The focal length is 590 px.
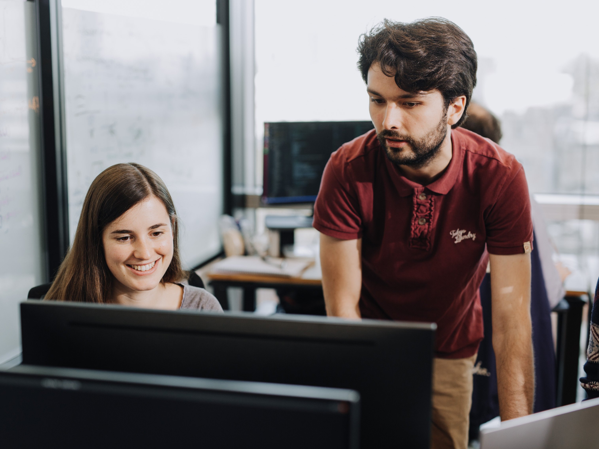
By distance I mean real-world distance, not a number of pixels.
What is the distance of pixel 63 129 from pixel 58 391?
5.23 feet

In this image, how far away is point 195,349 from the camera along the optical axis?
0.74 meters

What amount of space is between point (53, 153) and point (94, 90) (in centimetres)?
35

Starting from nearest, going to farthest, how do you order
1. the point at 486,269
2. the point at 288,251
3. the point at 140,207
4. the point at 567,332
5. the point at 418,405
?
the point at 418,405, the point at 140,207, the point at 486,269, the point at 567,332, the point at 288,251

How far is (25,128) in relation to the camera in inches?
73.1

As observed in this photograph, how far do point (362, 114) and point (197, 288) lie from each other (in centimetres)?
219

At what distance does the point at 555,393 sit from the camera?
2.27 m

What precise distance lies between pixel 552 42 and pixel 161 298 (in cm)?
271

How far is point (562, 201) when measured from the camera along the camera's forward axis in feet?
11.0

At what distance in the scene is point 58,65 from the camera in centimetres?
194

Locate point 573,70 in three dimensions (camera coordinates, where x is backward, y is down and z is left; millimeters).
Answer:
(-3264, -835, -1481)

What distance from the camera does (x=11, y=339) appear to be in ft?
6.12

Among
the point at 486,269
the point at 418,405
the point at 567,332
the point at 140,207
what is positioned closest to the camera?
the point at 418,405

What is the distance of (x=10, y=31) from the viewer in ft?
5.76

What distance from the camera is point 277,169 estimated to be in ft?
9.67

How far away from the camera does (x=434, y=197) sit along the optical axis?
4.78ft

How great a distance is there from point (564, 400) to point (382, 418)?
1971 millimetres

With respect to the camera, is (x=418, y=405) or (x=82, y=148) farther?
(x=82, y=148)

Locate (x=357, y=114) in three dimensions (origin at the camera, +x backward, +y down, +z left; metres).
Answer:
(-3.49, -0.64, -0.34)

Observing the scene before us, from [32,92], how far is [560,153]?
274 centimetres

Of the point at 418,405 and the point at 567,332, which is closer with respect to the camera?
the point at 418,405

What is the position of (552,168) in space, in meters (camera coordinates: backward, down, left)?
(-3.36, -0.31, -1.42)

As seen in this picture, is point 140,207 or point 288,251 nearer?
point 140,207
